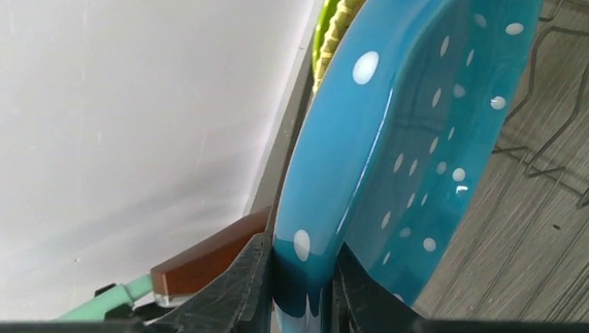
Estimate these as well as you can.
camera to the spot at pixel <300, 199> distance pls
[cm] It's about 11.4 centimetres away.
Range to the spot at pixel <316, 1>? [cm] 52.2 centimetres.
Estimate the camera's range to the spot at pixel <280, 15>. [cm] 52.1 centimetres or so.
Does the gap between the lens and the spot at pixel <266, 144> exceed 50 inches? No.
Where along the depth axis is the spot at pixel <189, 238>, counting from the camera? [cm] Depth: 68.8 centimetres.
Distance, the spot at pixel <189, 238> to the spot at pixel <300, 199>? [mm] Best guess: 605 millimetres.
